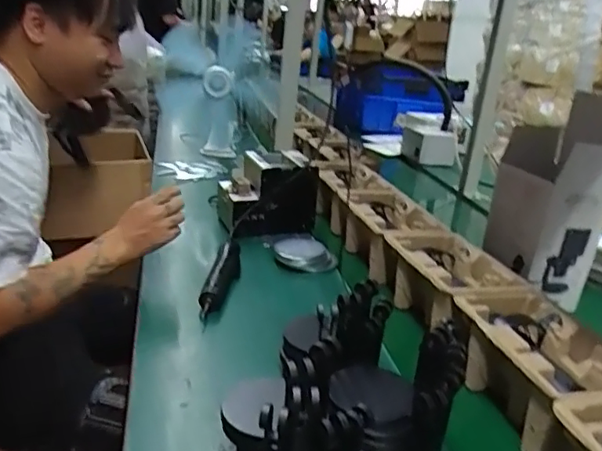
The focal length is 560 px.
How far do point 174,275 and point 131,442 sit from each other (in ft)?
1.834

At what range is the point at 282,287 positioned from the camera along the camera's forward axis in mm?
1009

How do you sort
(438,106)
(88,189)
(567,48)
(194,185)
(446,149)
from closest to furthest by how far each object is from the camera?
1. (88,189)
2. (194,185)
3. (446,149)
4. (438,106)
5. (567,48)

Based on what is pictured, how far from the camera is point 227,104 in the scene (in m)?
1.726

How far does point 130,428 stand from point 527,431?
43.1 cm

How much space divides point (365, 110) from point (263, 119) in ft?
1.511

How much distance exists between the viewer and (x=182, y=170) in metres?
1.536

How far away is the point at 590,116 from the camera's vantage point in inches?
36.73

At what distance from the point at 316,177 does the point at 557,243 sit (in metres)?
0.466

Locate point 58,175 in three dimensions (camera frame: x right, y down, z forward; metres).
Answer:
(-0.547, -0.112, 1.270)

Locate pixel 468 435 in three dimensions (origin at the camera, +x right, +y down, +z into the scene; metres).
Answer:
(0.221, 0.278, 0.744)

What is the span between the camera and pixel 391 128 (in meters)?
2.238

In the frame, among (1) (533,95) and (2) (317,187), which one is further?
(1) (533,95)

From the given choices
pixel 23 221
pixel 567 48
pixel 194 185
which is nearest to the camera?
pixel 23 221

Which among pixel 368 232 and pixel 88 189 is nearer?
pixel 368 232

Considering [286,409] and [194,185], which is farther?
[194,185]

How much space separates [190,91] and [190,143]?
0.172m

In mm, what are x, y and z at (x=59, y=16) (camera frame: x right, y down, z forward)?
(-391, -340, 913)

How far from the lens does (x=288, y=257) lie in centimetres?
102.9

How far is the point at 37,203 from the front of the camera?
803 millimetres

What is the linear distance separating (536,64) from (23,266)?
229.9 centimetres

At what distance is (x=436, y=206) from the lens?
1.994 m

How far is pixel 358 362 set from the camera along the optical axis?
67.1 cm
